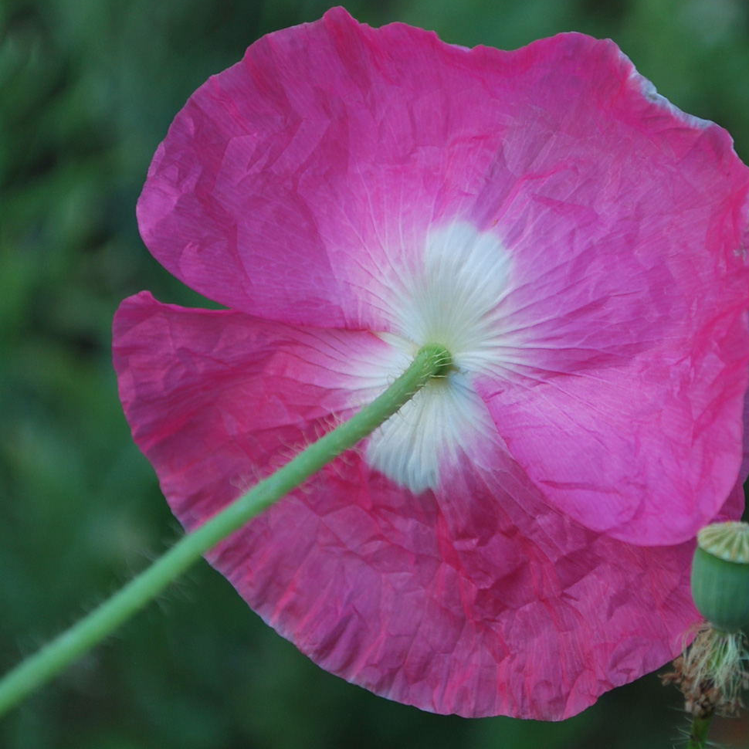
(1) Give an estimate of the distance between the veined petal at (381, 541) and the poppy seed capsule at (731, 574).
Solution: 2.1 inches
(2) Depth check: which is nearer the camera, the poppy seed capsule or the crinkled petal at (522, 177)?
Solution: The poppy seed capsule
(3) From where this photo was taken, how far away is the veined petal at (381, 541)?
Solution: 7.0 inches
(4) If I'm looking through this camera, how far away is the pink poppy flower at (530, 323)?
Solution: 6.5 inches
(5) how far is it the pink poppy flower at (530, 323) to the crinkled petal at (522, 177)
Solution: 0.6 inches
(6) If you measured straight from the spot at pixel (608, 72) to the spot at pixel (296, 521) with a ruler, what would you get?
Solution: 2.4 inches
(7) How far does the camera sit from the spot at pixel (608, 72)?
Solution: 6.1 inches
(8) Work out which of the spot at pixel (706, 212) and the spot at pixel (296, 521) is closer to the camera.
Solution: The spot at pixel (706, 212)
